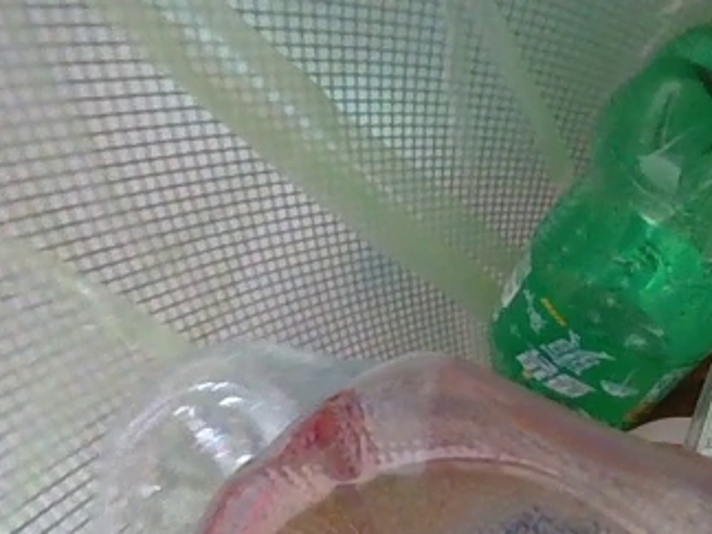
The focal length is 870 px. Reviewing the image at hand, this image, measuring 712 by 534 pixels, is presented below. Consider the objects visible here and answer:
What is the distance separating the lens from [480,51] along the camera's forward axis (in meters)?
0.209

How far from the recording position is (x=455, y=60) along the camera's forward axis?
209 mm

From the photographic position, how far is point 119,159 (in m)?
0.176

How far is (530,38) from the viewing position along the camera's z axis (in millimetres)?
209

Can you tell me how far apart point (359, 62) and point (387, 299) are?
0.213 feet

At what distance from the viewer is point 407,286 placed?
9.31 inches

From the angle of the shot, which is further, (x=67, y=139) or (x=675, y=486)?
(x=67, y=139)

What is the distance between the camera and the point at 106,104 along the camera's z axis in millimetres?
172

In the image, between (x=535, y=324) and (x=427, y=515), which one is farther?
(x=535, y=324)

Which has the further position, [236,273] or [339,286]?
[339,286]

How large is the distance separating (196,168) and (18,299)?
0.047m

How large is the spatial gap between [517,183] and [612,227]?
0.044 metres

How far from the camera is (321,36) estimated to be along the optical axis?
190mm

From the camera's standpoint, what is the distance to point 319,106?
20.0 cm

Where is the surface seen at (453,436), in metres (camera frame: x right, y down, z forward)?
(0.008, 0.014, 0.070)

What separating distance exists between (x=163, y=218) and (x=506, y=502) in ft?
0.436

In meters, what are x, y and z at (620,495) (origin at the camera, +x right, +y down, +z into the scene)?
(0.021, 0.018, 0.065)

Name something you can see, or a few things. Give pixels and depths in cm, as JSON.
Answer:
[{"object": "upended green bottle", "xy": [669, 234], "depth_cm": 19.8}]
